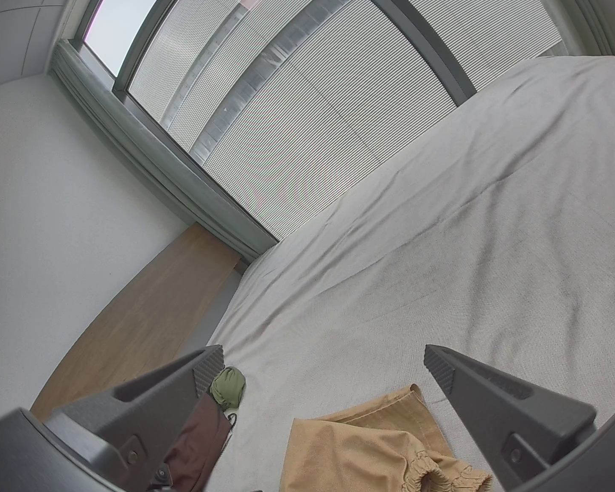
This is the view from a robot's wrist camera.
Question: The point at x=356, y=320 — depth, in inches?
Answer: 15.4 inches

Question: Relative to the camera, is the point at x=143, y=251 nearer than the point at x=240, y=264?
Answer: yes

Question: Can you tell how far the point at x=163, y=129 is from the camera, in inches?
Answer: 48.1 inches

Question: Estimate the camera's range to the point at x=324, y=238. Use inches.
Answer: 32.2 inches

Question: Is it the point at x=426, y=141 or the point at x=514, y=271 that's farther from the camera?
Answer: the point at x=426, y=141

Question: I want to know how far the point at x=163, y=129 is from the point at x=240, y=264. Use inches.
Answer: 41.8 inches

